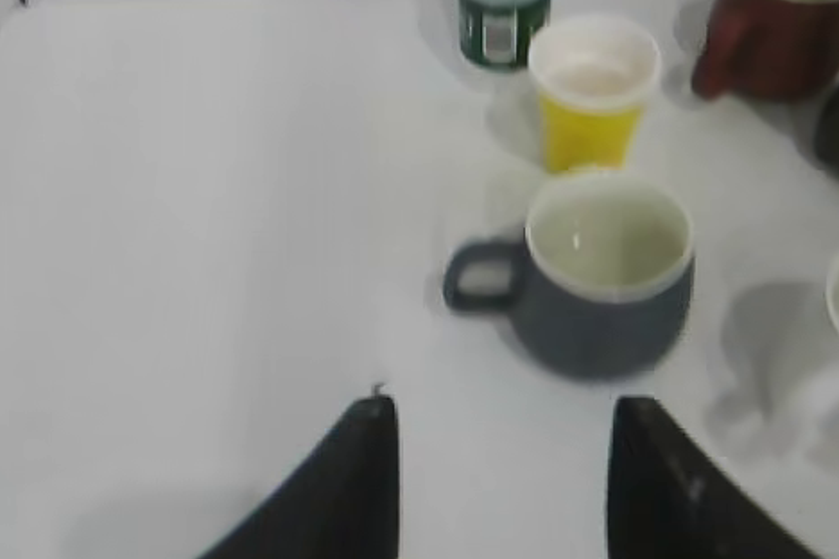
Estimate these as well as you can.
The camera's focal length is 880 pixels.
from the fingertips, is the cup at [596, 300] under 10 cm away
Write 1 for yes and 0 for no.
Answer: 0
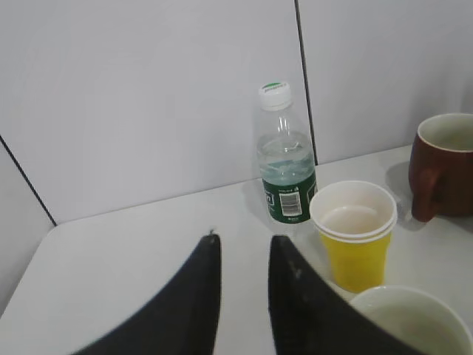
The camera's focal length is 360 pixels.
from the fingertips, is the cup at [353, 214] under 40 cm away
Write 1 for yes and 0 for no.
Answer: 1
